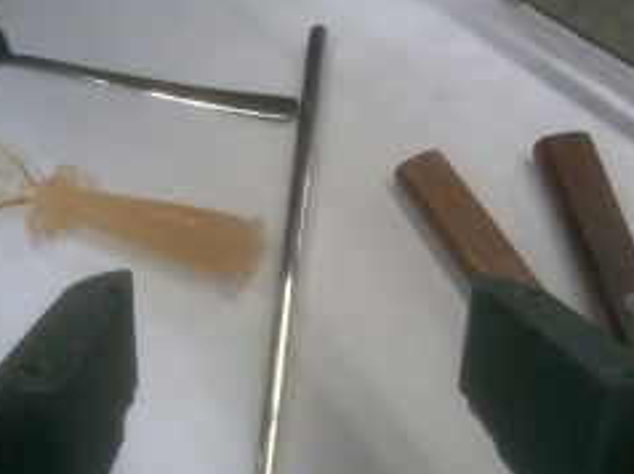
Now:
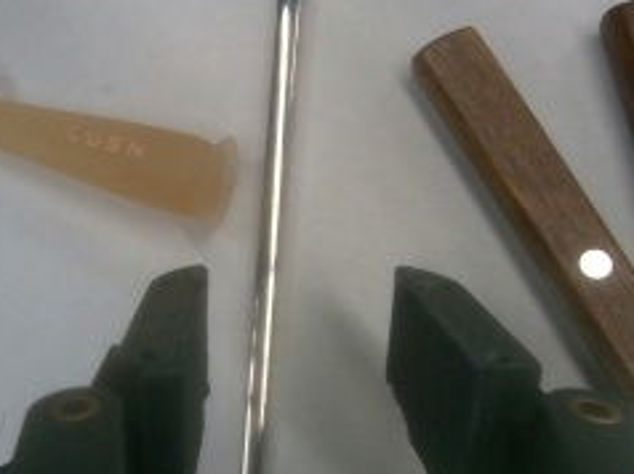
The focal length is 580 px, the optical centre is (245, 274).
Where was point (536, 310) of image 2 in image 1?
hidden
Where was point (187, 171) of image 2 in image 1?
[227, 238]
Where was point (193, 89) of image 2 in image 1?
[232, 190]
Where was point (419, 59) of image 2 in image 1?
[399, 171]
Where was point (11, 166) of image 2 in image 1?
[93, 240]
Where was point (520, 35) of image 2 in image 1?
[476, 158]
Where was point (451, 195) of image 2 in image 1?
[426, 266]
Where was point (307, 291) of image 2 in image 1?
[314, 333]
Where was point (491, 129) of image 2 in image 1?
[452, 216]
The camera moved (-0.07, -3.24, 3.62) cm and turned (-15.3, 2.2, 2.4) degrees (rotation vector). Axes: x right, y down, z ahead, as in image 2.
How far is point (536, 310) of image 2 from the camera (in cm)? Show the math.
In image 1: hidden, so can't triangulate
Estimated depth ≈ 12.4 cm
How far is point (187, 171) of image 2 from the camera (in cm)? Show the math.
In image 1: (227, 238)
Lens distortion: small
With the camera's turn undone = (227, 238) rotated by (15.3, -2.2, -2.4) degrees = (198, 77)
Disparity in y = 77 − 171 = -94 px
Pixels from centre = 77 − 274 = -197 px
Depth = (focal length × move down − pixels from centre × move ahead) / disparity = (580 × (-3.24) − (-197) × 3.62) / (-94) = (-1879.2 − (-713.14)) / (-94) = -1166.06 / (-94) = 12.4 cm
